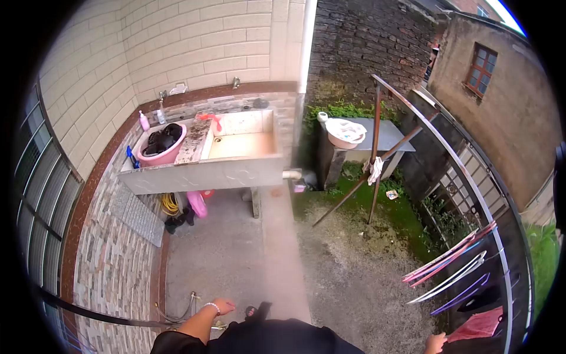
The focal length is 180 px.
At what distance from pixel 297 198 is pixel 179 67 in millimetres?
1577

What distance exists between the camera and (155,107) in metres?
1.06

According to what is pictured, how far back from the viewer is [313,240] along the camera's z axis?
1589 millimetres

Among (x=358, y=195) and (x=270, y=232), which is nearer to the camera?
(x=270, y=232)

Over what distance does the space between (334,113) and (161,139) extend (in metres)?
1.55

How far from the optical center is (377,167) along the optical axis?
1.06m

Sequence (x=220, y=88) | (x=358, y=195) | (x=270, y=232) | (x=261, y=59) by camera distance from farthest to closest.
1. (x=358, y=195)
2. (x=270, y=232)
3. (x=220, y=88)
4. (x=261, y=59)

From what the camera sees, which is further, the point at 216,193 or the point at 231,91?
the point at 216,193

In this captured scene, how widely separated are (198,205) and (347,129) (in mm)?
1387

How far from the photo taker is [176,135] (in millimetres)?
993

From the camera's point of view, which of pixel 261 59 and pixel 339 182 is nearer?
pixel 261 59

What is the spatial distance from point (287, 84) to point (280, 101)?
0.14 meters

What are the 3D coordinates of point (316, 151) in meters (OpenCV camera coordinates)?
(0.294, -0.432, 2.173)

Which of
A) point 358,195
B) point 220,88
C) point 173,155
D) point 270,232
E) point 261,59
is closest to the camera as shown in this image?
point 173,155

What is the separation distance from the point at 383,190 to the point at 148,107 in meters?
2.62

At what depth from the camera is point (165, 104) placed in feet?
3.42

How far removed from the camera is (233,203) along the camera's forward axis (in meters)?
1.63

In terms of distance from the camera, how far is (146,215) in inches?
39.58

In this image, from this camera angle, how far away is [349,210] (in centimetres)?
186.8

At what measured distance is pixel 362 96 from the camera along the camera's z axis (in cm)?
159.2

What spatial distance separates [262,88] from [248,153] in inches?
21.72

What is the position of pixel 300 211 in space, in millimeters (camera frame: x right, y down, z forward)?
(78, 226, 1723)

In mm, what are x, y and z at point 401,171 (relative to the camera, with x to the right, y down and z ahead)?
(1426, -210, 2068)
